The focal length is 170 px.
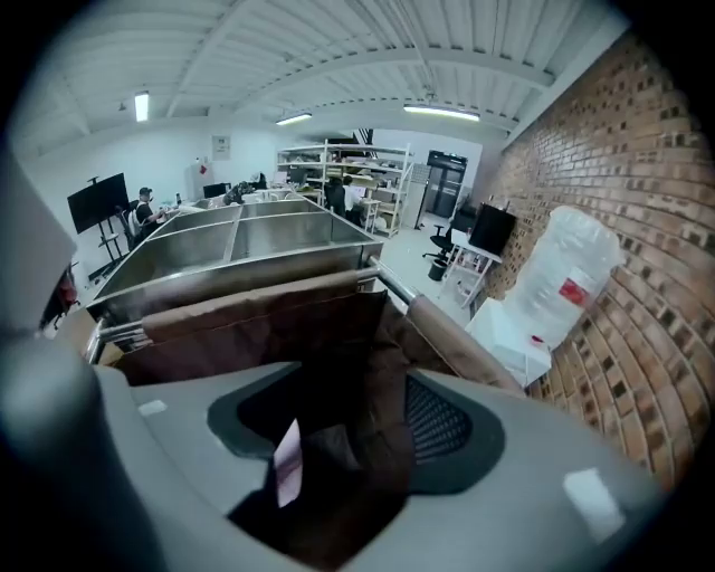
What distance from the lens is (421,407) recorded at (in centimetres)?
8.2

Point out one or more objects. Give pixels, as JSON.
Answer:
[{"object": "pink garment", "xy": [288, 460]}, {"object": "open bag", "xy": [268, 323]}]

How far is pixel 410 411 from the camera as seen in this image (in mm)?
95

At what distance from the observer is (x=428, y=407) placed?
0.076 m

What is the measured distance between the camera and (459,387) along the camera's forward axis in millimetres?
66

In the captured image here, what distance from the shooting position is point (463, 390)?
62mm
